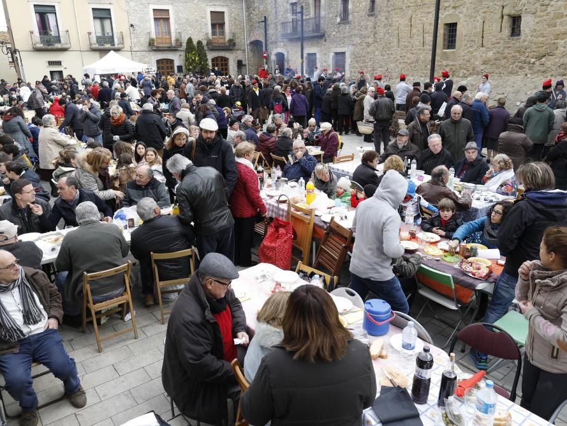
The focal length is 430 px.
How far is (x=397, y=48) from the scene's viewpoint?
18.6 metres

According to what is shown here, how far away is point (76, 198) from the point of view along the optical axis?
195 inches

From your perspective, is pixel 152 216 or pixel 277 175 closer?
pixel 152 216

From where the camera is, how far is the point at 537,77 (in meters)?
13.6

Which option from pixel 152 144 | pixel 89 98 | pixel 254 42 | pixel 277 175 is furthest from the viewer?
pixel 254 42

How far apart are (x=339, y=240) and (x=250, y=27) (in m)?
29.0

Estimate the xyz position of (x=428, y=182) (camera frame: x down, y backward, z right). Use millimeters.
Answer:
(-369, -5125, 1750)

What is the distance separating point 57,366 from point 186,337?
54.4 inches

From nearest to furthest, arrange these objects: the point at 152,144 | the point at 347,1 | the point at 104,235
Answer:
1. the point at 104,235
2. the point at 152,144
3. the point at 347,1

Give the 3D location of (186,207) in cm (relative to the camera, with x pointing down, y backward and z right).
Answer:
(-5, -448, -102)

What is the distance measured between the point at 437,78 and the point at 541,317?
603 inches

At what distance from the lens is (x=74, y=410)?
337cm

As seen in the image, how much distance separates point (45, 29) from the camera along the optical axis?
991 inches

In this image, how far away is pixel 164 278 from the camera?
14.6 feet

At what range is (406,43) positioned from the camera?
18.0m

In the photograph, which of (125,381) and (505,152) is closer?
(125,381)

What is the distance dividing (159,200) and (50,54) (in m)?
25.3

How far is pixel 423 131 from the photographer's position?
7556 millimetres

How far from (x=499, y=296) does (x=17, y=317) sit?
12.8 ft

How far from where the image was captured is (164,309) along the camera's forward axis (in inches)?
185

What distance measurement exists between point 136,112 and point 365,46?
1338cm

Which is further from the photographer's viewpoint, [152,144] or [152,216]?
[152,144]

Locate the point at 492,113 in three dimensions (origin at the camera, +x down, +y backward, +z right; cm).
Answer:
(-210, -899, 441)
